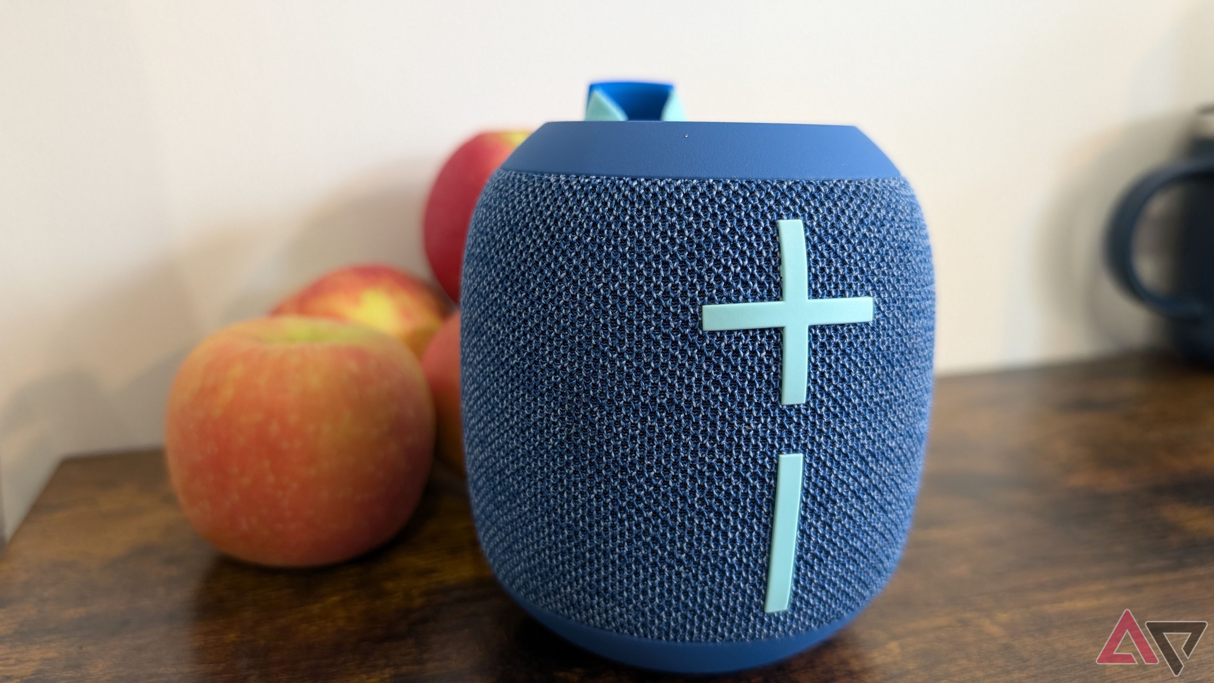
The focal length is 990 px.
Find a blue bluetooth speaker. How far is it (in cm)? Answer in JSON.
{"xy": [695, 383], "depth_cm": 18.9}
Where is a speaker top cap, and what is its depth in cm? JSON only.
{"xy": [702, 150], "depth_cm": 19.4}
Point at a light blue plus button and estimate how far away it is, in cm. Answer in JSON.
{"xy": [790, 313], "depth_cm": 18.8}
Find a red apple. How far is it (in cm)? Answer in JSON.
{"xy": [299, 440], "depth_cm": 24.6}
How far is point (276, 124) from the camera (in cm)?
32.1
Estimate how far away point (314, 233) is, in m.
0.334
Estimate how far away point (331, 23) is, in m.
0.317
